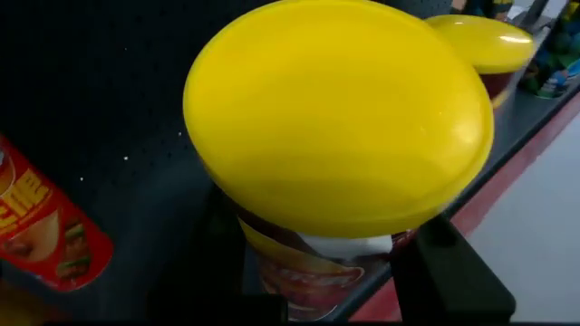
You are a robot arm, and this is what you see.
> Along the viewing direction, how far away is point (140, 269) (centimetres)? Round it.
31 centimetres
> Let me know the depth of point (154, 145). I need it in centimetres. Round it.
39 centimetres
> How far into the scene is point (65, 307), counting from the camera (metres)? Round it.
0.28 metres
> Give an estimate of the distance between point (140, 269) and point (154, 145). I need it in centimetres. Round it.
16 centimetres
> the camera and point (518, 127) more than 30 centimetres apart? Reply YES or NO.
YES
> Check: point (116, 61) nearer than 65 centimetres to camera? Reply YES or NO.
YES
